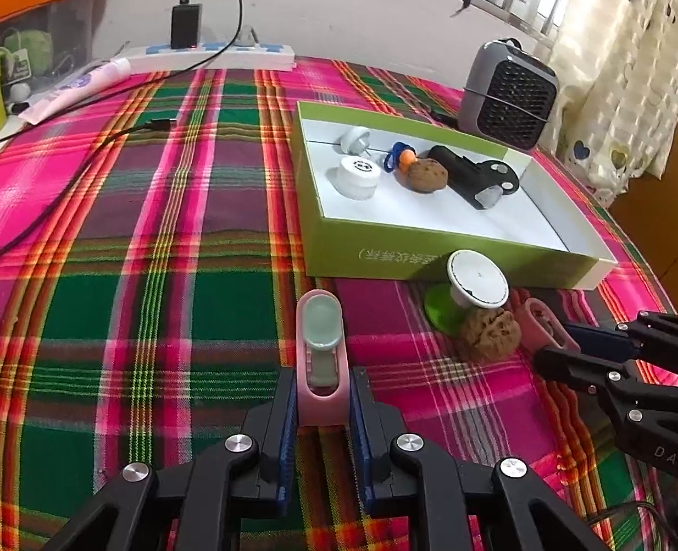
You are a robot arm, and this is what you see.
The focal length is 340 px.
real distance the power strip at 211,55 to the point at 490,205: 37.9 centimetres
closer: the power strip at 211,55 or the point at 159,478: the point at 159,478
farther of the point at 595,340 and the pale green insert at 320,347: the point at 595,340
measured depth of the point at 507,248: 16.5 centimetres
the point at 579,111/the point at 490,205 farther from lens: the point at 579,111
